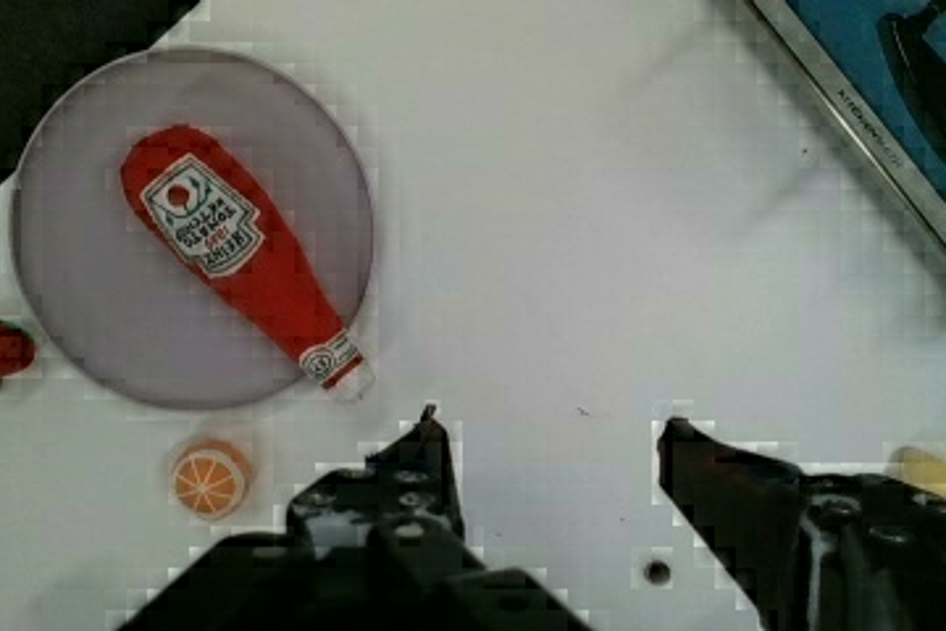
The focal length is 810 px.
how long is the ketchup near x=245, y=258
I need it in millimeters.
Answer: Roughly 211 mm
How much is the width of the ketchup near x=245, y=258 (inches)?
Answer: Roughly 2 in
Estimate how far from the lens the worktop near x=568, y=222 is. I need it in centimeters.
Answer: Roughly 55 cm
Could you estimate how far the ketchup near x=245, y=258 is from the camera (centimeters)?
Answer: Roughly 51 cm
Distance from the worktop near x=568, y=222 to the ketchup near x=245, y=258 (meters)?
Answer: Roughly 0.22 m
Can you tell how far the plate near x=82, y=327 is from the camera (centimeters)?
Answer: Roughly 55 cm
